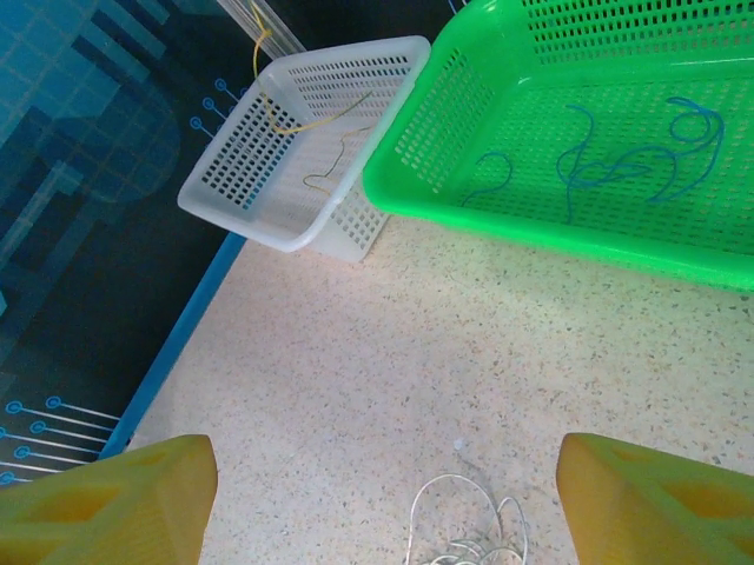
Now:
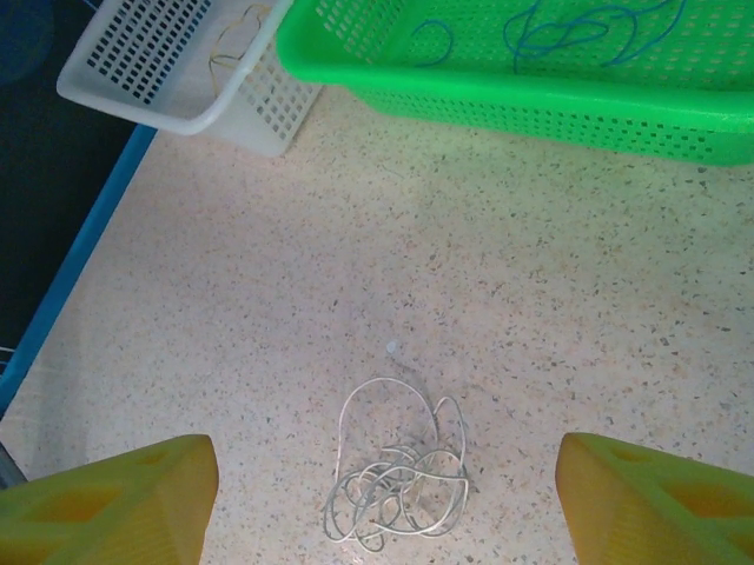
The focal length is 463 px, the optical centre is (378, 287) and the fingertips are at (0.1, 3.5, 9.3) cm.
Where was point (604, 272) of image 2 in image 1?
[656, 388]
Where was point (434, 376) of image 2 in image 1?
[497, 475]
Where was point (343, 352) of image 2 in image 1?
[414, 446]
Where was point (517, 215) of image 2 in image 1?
[573, 330]
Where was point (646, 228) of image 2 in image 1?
[693, 350]
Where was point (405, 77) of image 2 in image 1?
[472, 218]
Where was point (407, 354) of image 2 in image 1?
[472, 453]
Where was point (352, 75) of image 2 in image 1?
[426, 212]
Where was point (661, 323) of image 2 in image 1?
[712, 441]
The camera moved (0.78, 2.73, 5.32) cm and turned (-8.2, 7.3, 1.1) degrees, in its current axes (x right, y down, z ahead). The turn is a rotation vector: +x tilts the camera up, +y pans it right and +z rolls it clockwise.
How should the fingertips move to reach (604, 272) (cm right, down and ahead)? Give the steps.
In image 1: (656, 388)
Lens distortion: small
Without the rotation = (656, 388) rotated by (8.2, -7.3, -1.1) degrees = (578, 312)
Shift in y = 312 - 272 = 40 px
Pixels from centre = 312 - 287 = 25 px
Depth = (focal length * move down - pixels from centre * move ahead) / shift = (463 * 2.73 - 25 * 5.32) / 40 = (1263.99 - 133) / 40 = 1130.99 / 40 = 28.3 cm
Right of the camera = (x - centre x) * depth / focal length = (604 - 378) * 28.3 / 463 = 13.8 cm
Down from the camera = (y - centre y) * depth / focal length = (272 - 287) * 28.3 / 463 = -0.9 cm
From the fingertips = (right, down, depth) - fingertips = (13.8, -0.9, 28.3) - (0.1, 3.5, 9.3) = (13.7, -4.4, 19.0) cm
Would the fingertips close on that exact spot? no
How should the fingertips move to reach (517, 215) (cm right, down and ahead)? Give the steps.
In image 1: (573, 330)
Lens distortion: small
Without the rotation = (573, 330) rotated by (8.2, -7.3, -1.1) degrees = (506, 260)
Shift in y = 260 - 215 = 45 px
Pixels from centre = 260 - 287 = -27 px
Depth = (focal length * move down - pixels from centre * move ahead) / shift = (463 * 2.73 - (-27) * 5.32) / 45 = (1263.99 - (-143.64)) / 45 = 1407.63 / 45 = 31.3 cm
Right of the camera = (x - centre x) * depth / focal length = (517 - 378) * 31.3 / 463 = 9.4 cm
Down from the camera = (y - centre y) * depth / focal length = (215 - 287) * 31.3 / 463 = -4.9 cm
From the fingertips = (right, down, depth) - fingertips = (9.4, -4.9, 31.3) - (0.1, 3.5, 9.3) = (9.3, -8.4, 22.0) cm
Would the fingertips close on that exact spot? no
